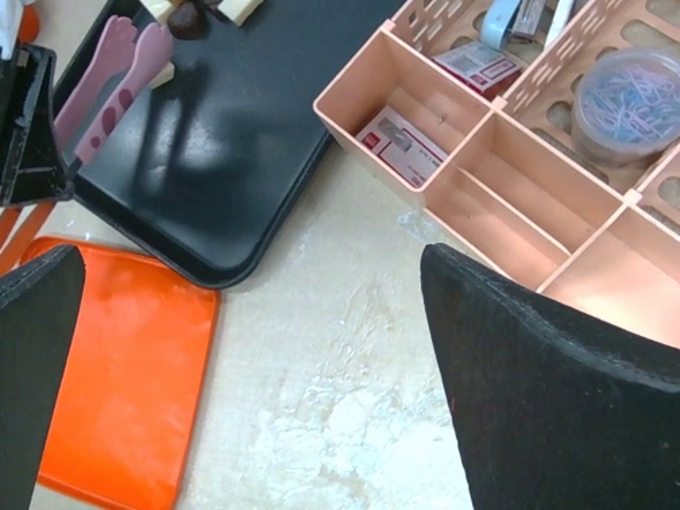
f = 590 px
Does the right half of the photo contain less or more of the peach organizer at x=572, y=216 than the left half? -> More.
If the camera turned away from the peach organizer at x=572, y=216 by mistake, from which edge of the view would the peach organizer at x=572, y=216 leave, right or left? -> Right.
